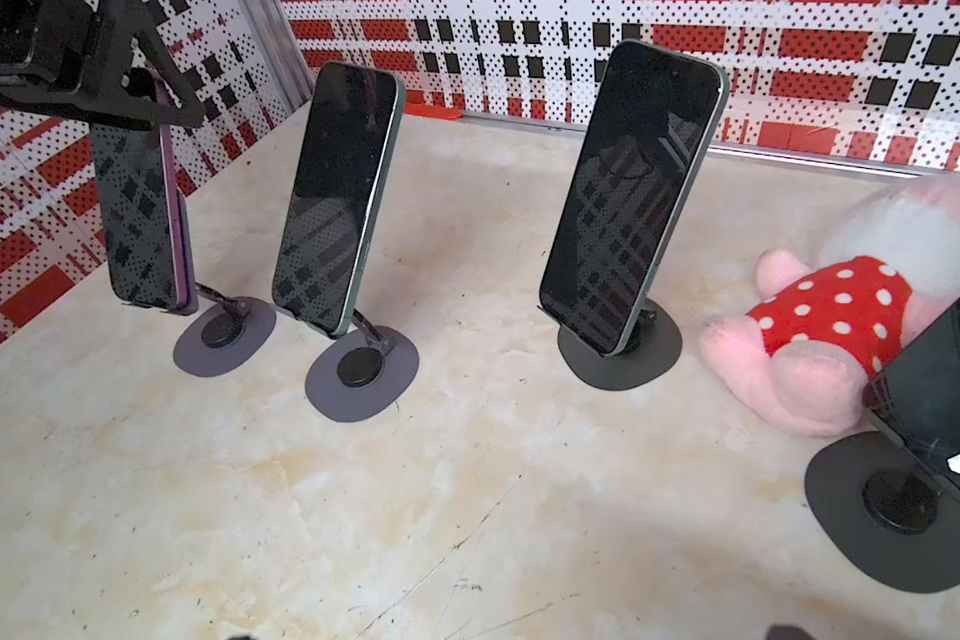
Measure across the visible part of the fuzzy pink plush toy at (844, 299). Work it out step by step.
True span ≈ 16.3 cm
Opposite edges: (749, 407), (955, 175)
Span in the image = √((955 - 749)² + (407 - 175)²) = 310 px
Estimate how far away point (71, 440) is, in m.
0.40
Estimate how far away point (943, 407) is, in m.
0.22
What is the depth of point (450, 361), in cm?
38.3
